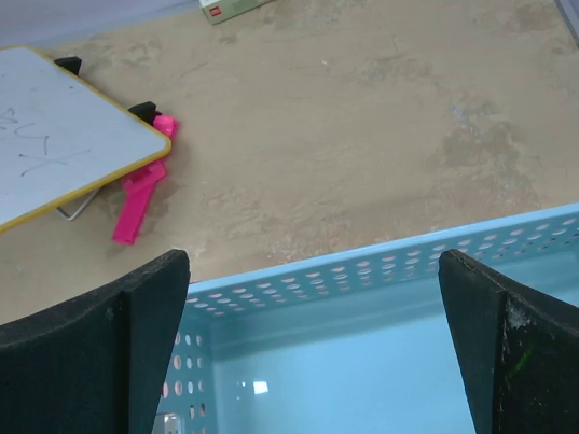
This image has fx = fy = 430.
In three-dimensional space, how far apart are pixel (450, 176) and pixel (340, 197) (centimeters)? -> 11.8 centimetres.
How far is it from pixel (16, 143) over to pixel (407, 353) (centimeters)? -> 43.2 centimetres.
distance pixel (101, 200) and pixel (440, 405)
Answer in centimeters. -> 42.3 centimetres.
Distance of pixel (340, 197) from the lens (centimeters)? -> 45.4 centimetres.
